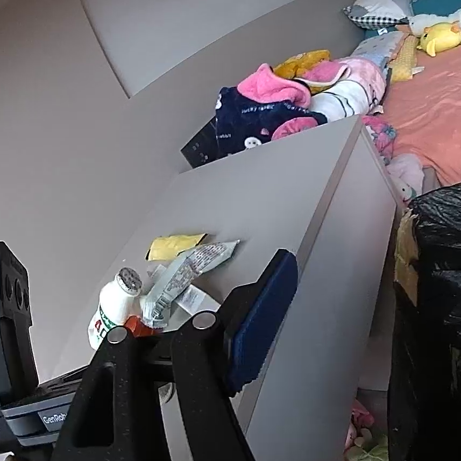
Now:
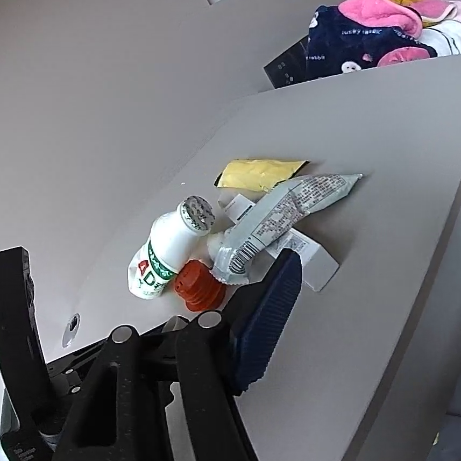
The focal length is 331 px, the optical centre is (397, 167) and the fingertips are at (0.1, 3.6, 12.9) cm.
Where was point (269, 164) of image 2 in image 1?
[179, 238]
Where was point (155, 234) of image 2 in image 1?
[102, 300]
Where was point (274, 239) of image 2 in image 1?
[179, 293]
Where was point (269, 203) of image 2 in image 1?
[174, 268]
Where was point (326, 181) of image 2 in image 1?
[213, 248]
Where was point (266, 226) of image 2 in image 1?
[172, 284]
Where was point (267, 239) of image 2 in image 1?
[174, 293]
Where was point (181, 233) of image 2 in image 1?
[120, 297]
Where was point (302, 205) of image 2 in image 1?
[196, 267]
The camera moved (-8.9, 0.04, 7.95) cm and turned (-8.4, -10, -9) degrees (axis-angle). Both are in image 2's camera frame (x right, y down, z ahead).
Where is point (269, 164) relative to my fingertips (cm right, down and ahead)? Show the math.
Match in image 1: (179, 238)
Lens distortion: too large to triangulate
Depth by eye ≈ 32.0 cm
Right of the camera ≈ -13.1 cm
Down from the camera ≈ -0.3 cm
Offset = (right, down, depth) - fingertips = (-13.1, -0.3, 32.0) - (0.1, 3.6, 12.9) = (-13.2, -3.9, 19.1) cm
Between the fingers? no
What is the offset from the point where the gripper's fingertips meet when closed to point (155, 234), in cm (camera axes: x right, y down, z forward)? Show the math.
Match in image 1: (102, 300)
Lens distortion: too large to triangulate
Depth by eye ≈ 21.5 cm
Right of the camera ≈ -20.0 cm
Down from the camera ≈ 5.6 cm
Offset = (right, down, depth) - fingertips = (-20.0, 5.6, 21.5) - (0.1, 3.6, 12.9) = (-20.1, 2.0, 8.6) cm
Between the fingers? no
